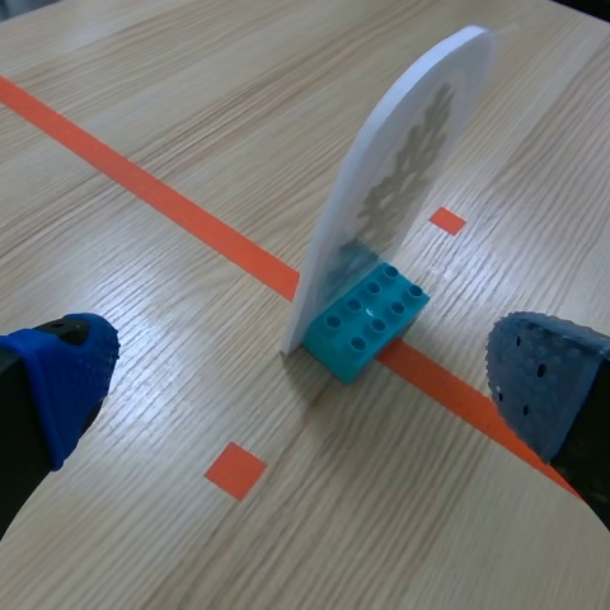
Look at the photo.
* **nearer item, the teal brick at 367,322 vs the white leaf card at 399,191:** the white leaf card
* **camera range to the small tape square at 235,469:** 9 inches
